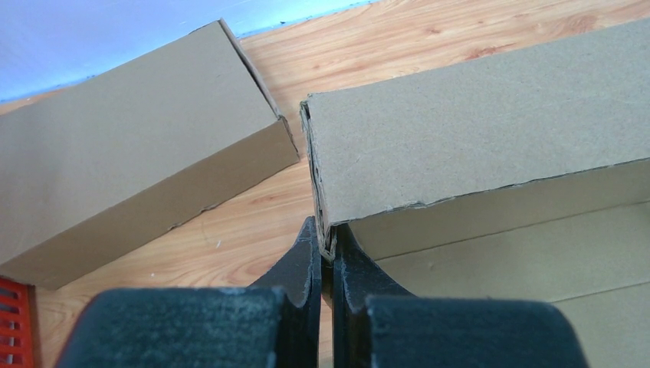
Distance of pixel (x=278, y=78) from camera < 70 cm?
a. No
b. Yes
b.
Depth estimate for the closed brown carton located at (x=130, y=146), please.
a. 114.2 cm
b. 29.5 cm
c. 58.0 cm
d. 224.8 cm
b.
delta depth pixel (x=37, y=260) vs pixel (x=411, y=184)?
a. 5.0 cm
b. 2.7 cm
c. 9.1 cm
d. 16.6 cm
d.
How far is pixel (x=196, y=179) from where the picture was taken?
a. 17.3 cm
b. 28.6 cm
b.
